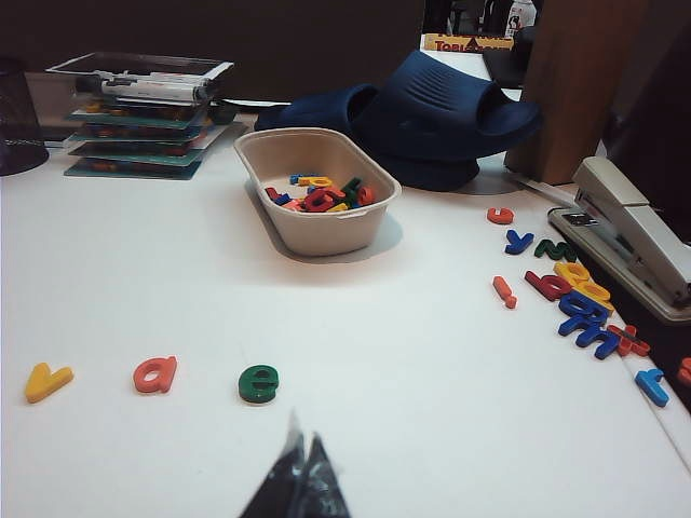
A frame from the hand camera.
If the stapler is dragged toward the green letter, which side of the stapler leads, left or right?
left
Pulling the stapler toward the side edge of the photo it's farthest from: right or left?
left
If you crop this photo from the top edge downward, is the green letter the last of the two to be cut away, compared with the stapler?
yes
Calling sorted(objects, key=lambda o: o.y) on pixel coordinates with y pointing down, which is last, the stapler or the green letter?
the green letter
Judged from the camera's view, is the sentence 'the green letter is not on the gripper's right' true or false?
true
